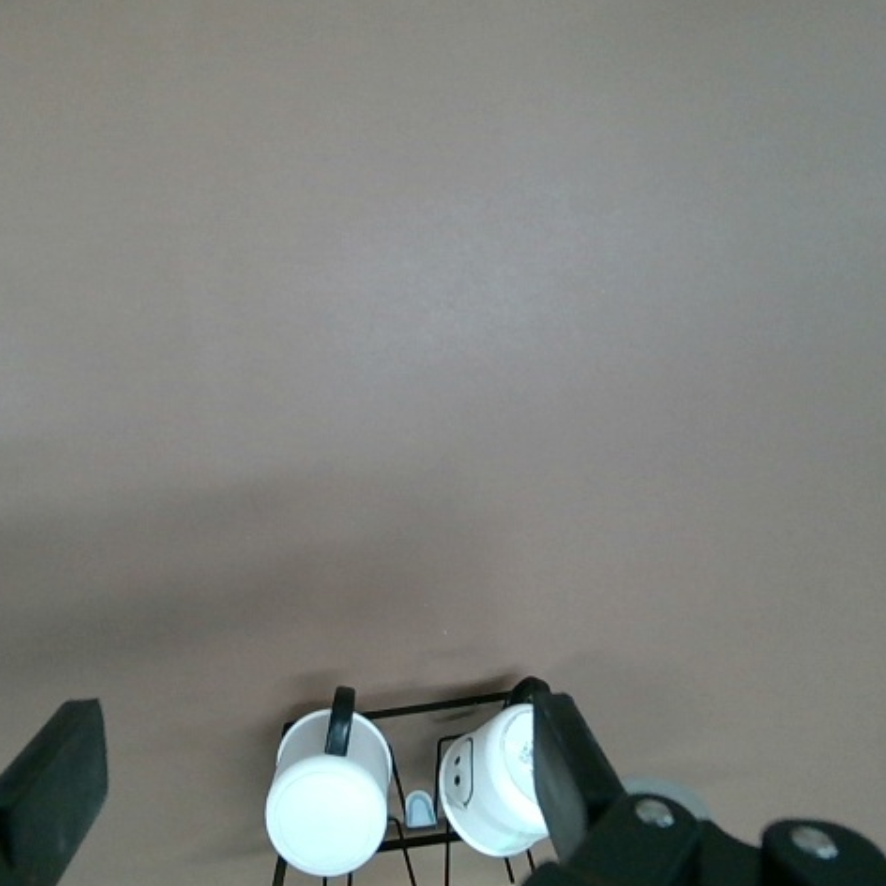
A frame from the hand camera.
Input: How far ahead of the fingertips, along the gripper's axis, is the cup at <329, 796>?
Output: Around 0.316 m to go.
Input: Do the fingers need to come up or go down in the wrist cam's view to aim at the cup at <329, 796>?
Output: Should be down.
